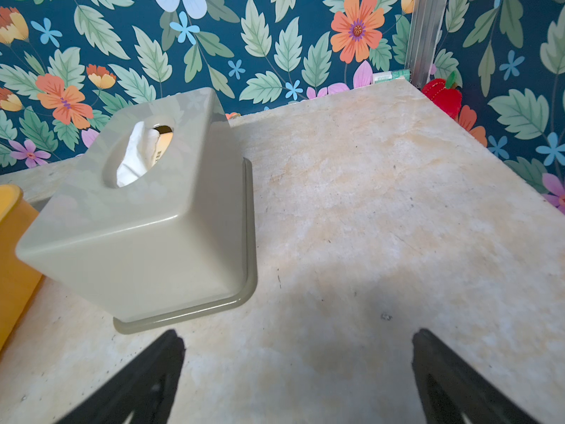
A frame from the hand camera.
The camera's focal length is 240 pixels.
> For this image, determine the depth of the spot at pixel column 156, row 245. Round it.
15 centimeters
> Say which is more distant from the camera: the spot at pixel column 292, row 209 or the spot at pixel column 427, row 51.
the spot at pixel column 427, row 51
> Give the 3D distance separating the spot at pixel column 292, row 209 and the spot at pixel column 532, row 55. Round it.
30 centimeters
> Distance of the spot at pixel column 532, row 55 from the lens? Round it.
25 centimeters
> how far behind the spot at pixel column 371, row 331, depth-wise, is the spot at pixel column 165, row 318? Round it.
3 centimeters
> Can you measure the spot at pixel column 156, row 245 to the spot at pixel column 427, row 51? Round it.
48 centimeters
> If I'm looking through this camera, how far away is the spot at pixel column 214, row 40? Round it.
37 centimeters
